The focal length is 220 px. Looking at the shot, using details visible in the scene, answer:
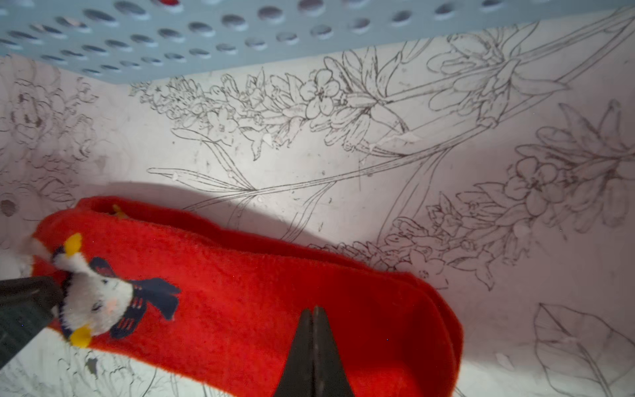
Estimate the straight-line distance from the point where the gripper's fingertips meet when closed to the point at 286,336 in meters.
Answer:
0.023

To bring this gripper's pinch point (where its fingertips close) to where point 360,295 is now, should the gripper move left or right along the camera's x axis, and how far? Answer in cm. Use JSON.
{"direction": "right", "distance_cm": 2.2}

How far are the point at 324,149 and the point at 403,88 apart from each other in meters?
0.045

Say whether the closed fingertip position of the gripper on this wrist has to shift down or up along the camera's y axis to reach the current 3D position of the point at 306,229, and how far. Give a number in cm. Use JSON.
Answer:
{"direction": "up", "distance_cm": 3.3}

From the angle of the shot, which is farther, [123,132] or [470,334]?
[123,132]

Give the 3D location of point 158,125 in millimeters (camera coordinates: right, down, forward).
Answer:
(-101, -42, 146)

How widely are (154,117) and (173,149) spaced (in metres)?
0.024

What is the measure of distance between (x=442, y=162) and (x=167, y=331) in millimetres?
168

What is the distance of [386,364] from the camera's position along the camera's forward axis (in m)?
0.102

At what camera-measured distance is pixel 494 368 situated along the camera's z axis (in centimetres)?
10.1

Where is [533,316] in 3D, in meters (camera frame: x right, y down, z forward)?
(0.095, 0.049, 0.096)

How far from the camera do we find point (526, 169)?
9.3cm

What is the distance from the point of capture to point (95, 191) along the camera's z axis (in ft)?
0.548

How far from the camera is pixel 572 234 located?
3.56 inches

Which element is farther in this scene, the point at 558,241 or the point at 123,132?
the point at 123,132

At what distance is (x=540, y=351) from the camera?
3.77 inches

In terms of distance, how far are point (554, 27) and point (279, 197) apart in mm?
135

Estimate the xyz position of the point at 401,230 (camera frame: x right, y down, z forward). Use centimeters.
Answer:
(4.3, 1.6, 10.9)

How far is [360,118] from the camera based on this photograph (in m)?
0.111

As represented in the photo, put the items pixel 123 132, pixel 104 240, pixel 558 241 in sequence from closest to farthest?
pixel 558 241
pixel 104 240
pixel 123 132

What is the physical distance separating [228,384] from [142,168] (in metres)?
0.136

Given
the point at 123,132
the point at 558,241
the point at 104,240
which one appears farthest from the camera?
the point at 123,132

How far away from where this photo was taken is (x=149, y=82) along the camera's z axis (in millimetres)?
147

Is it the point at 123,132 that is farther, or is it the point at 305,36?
the point at 123,132

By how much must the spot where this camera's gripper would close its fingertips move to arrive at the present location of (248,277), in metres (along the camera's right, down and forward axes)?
(-0.032, -0.013, 0.015)

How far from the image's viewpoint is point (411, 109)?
10.4 centimetres

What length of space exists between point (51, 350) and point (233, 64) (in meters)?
0.277
